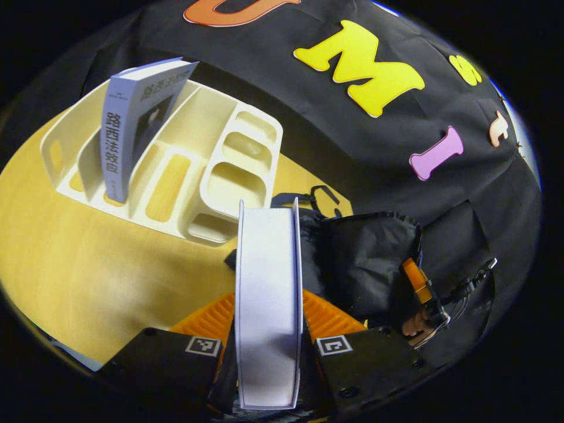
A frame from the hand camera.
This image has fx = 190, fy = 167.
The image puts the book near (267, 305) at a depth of 9.7 cm.
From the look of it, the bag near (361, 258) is 37.4 cm from the camera.
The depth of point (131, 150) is 16.9 cm.
